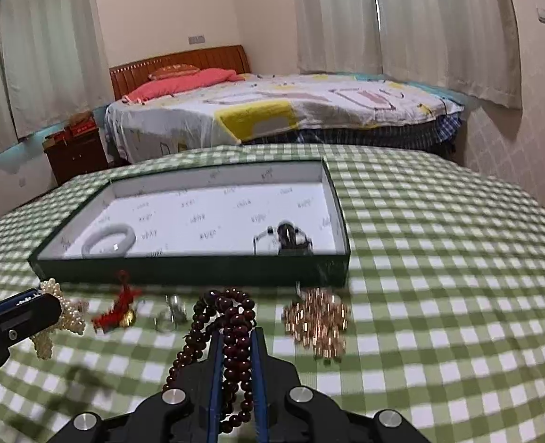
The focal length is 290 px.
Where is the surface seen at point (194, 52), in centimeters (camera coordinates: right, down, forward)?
(-67.5, -166.3, 236.9)

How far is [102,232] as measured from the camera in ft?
1.03

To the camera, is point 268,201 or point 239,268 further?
point 268,201

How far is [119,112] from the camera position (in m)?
1.64

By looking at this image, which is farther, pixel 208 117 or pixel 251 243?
pixel 208 117

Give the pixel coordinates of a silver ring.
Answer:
(171, 314)

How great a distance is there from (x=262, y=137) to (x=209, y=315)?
2.036ft

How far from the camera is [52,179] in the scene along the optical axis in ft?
6.54

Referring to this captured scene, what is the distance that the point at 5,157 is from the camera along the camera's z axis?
64.29 inches

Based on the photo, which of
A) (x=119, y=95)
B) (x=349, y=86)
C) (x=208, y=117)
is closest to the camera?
(x=208, y=117)

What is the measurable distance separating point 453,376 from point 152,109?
1175 mm

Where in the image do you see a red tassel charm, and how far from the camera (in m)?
(119, 311), 0.196 m

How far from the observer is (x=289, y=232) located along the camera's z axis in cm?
26.6

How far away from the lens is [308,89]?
1045 mm

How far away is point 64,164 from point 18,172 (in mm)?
609

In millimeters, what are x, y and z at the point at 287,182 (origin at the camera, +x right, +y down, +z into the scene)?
(21, -54, 394)

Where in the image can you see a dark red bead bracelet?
(230,318)

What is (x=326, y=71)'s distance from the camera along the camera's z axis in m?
1.93

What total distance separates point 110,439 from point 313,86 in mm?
1330

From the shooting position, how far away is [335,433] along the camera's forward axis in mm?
56
